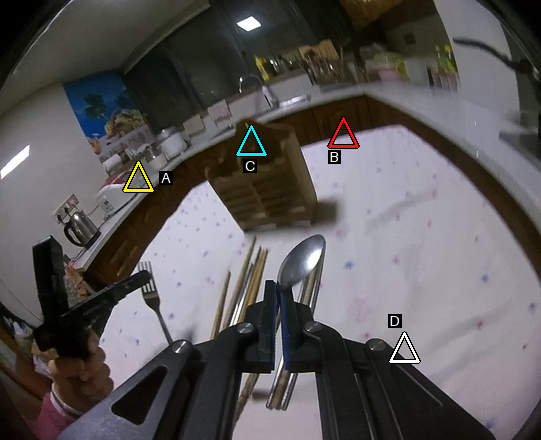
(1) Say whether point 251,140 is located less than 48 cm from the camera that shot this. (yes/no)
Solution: yes
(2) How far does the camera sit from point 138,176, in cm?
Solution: 162.2 cm
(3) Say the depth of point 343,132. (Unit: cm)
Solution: 117.8 cm
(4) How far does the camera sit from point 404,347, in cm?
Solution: 14.6 cm
